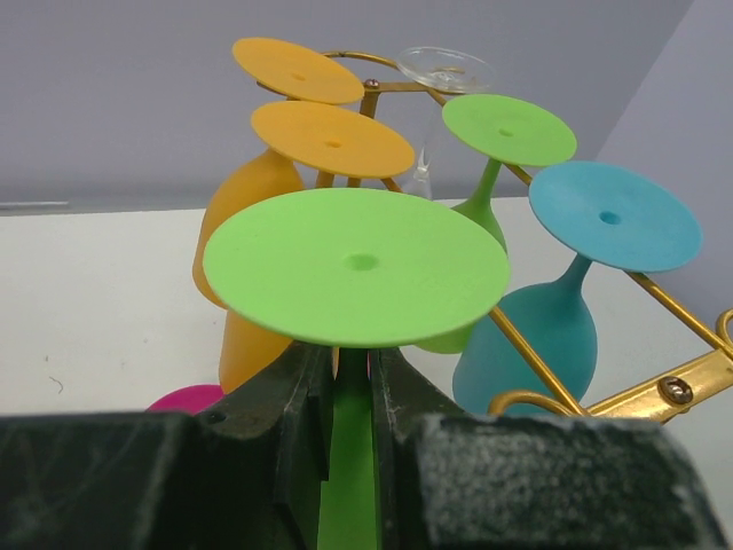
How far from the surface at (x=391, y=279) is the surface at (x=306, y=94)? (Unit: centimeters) 16.1 cm
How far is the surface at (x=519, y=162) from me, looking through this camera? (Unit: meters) 0.222 m
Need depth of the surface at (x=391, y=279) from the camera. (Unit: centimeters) 10.7 cm
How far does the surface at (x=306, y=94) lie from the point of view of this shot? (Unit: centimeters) 23.1 cm
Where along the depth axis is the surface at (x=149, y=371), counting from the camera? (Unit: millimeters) 467 mm
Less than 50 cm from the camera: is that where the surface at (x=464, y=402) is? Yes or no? yes
